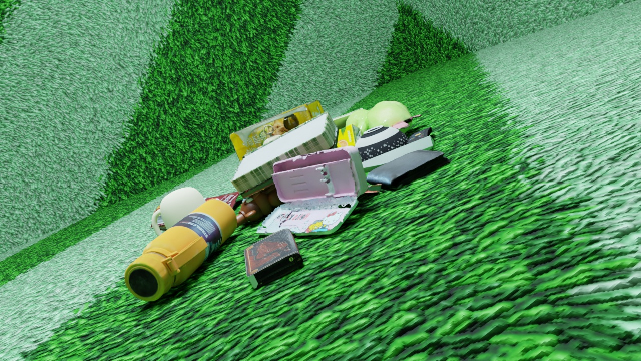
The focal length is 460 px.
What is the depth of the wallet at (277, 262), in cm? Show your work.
Opposite edges: (246, 273), (298, 248)
Physical span parallel to the image plane ≈ 7.5 cm
Apparent span = √((298 − 246)² + (273 − 248)²) = 58 px
Distance = focal length × physical span ÷ apparent span = 460 × 7.5 ÷ 58 = 59.5 cm
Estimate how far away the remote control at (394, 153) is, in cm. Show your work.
Opposite edges: (362, 167), (433, 141)
Physical span parallel to the image plane ≈ 13.5 cm
Apparent span = √((433 − 362)² + (167 − 141)²) = 76 px
Distance = focal length × physical span ÷ apparent span = 460 × 13.5 ÷ 76 = 81.7 cm
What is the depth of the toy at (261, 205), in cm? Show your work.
Opposite edges: (237, 224), (282, 202)
Physical span parallel to the image plane ≈ 9.5 cm
Apparent span = √((282 − 237)² + (224 − 202)²) = 50 px
Distance = focal length × physical span ÷ apparent span = 460 × 9.5 ÷ 50 = 87.4 cm
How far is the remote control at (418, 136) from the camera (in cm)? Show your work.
Opposite edges: (407, 139), (431, 130)
Physical span parallel to the image plane ≈ 5.2 cm
Apparent span = √((431 − 407)² + (139 − 130)²) = 26 px
Distance = focal length × physical span ÷ apparent span = 460 × 5.2 ÷ 26 = 92.0 cm
